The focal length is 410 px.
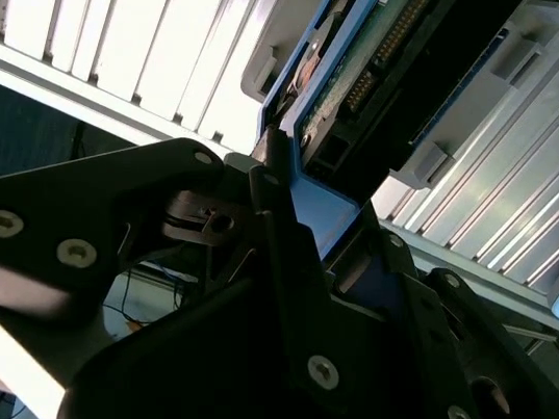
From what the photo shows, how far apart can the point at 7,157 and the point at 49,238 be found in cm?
145.3

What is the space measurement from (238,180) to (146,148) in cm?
2.7

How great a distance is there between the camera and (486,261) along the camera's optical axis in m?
0.47

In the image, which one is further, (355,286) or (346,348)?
(355,286)

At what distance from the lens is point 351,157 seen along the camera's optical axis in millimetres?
135

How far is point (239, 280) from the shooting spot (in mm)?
88

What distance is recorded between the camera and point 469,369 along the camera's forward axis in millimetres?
107

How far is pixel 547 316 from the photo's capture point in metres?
0.51

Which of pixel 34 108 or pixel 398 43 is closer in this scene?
pixel 398 43

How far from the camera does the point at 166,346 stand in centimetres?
6.6

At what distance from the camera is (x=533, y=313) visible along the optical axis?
505 millimetres

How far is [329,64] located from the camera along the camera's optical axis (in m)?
0.15

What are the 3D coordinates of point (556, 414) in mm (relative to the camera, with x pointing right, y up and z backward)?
(60, -45, -90)

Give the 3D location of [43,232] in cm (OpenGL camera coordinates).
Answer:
(-4.1, -0.4, -7.2)

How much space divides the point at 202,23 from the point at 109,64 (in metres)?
0.09

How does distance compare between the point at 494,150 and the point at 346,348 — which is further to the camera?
the point at 494,150

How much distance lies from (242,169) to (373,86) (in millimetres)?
47

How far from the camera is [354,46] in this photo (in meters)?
0.14

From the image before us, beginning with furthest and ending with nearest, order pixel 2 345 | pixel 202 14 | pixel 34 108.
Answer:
1. pixel 34 108
2. pixel 202 14
3. pixel 2 345

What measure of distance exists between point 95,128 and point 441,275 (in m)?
1.27

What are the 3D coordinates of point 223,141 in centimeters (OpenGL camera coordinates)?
(-5.3, 6.4, -39.0)

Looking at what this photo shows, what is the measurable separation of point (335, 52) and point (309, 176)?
48 millimetres

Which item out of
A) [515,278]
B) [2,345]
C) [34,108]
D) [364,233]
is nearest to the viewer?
[2,345]
